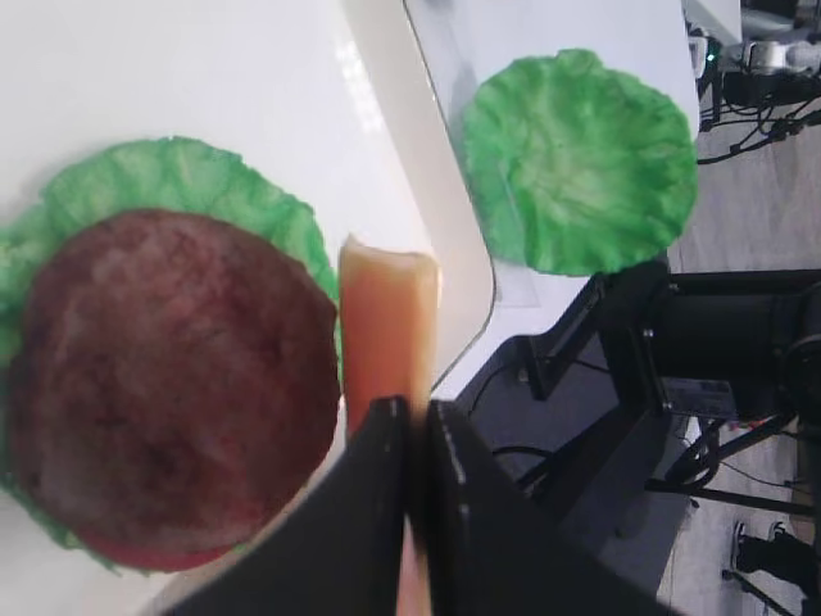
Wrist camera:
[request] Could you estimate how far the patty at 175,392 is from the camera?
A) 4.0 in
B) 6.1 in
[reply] B) 6.1 in
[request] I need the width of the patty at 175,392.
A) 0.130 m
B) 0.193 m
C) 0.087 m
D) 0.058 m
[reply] C) 0.087 m
